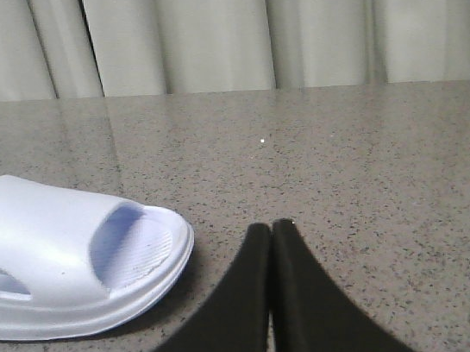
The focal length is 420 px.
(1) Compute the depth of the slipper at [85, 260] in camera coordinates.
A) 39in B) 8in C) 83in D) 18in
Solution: B)
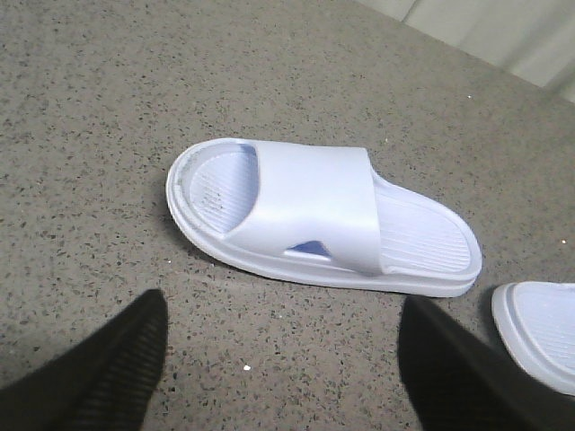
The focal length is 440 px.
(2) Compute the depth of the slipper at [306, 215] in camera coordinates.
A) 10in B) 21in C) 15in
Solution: A)
